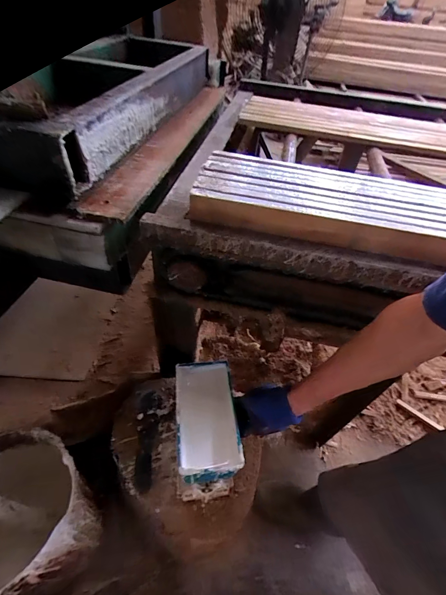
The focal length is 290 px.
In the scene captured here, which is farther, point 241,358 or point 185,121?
point 241,358

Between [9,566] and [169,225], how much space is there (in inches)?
33.24

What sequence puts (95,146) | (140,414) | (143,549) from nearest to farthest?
(95,146), (140,414), (143,549)

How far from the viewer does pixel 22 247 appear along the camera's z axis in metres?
0.590

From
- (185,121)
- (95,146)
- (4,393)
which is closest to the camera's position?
(95,146)

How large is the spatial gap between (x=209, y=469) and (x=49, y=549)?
1.162ft

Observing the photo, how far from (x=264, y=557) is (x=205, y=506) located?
491mm

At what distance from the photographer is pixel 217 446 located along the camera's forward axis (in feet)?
1.588

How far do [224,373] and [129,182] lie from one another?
17.37 inches

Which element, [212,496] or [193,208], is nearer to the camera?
[193,208]

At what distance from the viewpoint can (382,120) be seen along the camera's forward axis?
1.045 metres

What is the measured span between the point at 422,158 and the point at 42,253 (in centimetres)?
127.4

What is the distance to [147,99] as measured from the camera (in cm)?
72.9

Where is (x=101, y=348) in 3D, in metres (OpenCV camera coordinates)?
(-0.539, 0.225, 1.303)

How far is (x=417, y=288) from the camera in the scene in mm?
454

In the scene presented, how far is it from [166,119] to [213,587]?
135.8 centimetres

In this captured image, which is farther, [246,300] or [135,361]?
[135,361]

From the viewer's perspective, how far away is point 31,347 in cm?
121.6

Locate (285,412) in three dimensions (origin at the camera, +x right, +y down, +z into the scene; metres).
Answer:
(0.108, 0.198, 0.507)

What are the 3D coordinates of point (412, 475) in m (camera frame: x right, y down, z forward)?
(0.312, 0.294, 0.487)

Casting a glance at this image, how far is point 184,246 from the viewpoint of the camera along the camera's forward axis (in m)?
0.484

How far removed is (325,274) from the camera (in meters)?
0.466

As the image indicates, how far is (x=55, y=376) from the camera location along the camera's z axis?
4.005 feet
